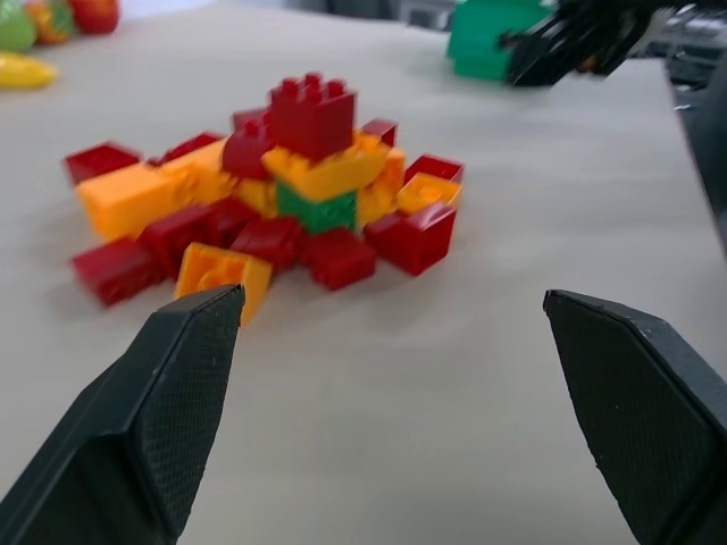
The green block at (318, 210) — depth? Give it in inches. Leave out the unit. 9.4
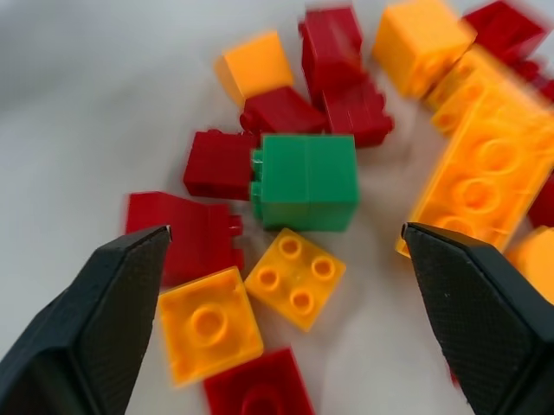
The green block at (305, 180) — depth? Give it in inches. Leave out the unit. 4.9
